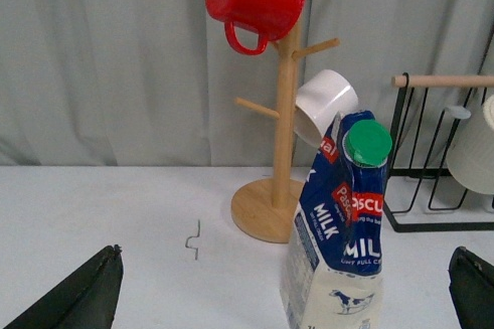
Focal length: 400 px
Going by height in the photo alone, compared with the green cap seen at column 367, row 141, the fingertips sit lower.
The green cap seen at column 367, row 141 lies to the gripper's right.
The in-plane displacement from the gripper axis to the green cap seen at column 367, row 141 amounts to 75 mm to the right and 49 mm down.
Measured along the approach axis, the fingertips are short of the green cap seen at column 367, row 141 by 159 mm.
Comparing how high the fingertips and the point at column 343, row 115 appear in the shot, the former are lower.
